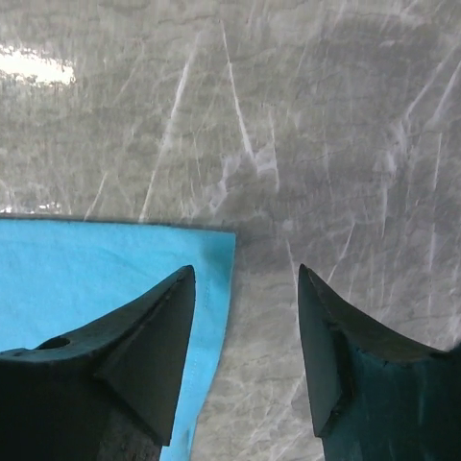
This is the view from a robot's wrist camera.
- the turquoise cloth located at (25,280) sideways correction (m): left by 0.09
